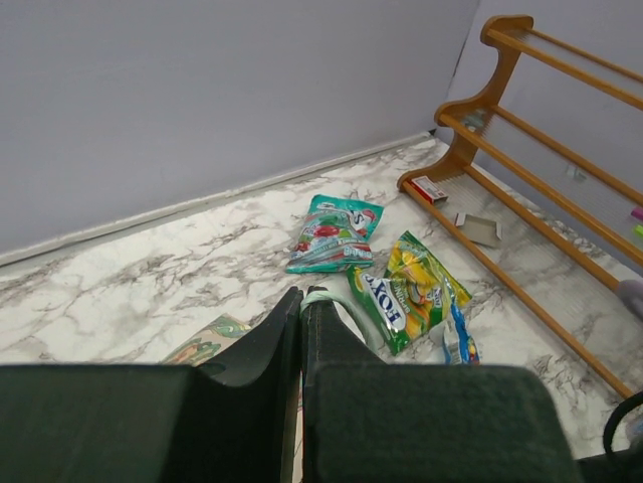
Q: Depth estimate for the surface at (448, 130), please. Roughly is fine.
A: The depth is 37 inches.
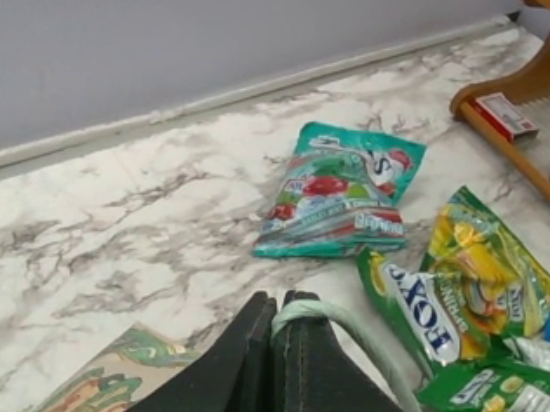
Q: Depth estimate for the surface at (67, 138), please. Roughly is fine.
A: The depth is 26 inches.
